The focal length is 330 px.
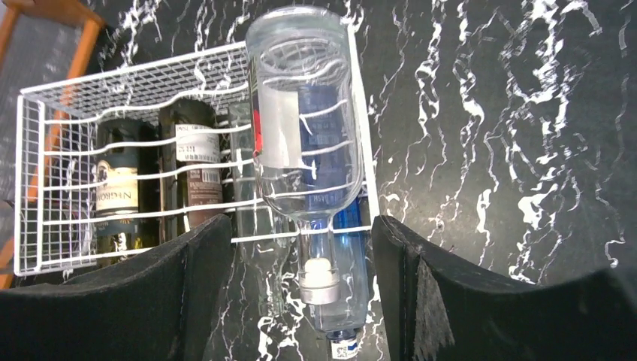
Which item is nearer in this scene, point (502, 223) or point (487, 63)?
point (502, 223)

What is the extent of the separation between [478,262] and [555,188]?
0.410ft

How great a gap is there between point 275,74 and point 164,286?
202mm

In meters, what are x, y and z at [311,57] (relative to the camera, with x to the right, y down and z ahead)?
(-0.006, -0.100, 0.258)

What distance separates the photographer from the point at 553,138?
38.6 cm

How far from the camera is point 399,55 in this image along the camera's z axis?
0.436 m

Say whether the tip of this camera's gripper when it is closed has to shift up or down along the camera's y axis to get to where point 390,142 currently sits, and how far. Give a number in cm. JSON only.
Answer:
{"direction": "up", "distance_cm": 7.1}

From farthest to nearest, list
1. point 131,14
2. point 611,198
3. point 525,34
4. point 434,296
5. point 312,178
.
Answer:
1. point 131,14
2. point 525,34
3. point 611,198
4. point 312,178
5. point 434,296

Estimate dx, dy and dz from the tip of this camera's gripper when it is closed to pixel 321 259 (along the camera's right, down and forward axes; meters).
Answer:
(0.009, 0.043, 0.116)

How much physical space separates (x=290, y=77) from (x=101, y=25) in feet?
1.516

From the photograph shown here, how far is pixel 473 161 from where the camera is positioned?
0.401m

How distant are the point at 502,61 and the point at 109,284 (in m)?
0.473

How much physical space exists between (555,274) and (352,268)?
9.21 inches

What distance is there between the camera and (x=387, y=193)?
0.415 metres

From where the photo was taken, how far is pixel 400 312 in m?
0.106

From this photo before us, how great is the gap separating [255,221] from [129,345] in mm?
375

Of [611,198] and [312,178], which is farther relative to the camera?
[611,198]

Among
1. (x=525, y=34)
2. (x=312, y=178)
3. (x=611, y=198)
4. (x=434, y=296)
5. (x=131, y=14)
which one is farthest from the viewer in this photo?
(x=131, y=14)

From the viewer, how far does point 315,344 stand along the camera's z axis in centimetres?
40.9

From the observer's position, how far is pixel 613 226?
0.364 meters

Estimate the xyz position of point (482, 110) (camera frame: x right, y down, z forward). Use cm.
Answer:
(20.5, -9.2, 40.6)

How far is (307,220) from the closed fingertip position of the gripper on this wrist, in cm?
11.7

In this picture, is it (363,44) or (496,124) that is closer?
(496,124)

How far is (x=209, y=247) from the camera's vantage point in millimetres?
121

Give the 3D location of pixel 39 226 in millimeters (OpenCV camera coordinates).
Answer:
(-311, 48, 358)

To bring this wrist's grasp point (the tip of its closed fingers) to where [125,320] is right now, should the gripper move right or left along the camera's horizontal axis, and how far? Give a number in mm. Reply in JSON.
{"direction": "left", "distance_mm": 33}

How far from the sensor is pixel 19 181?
0.341 meters
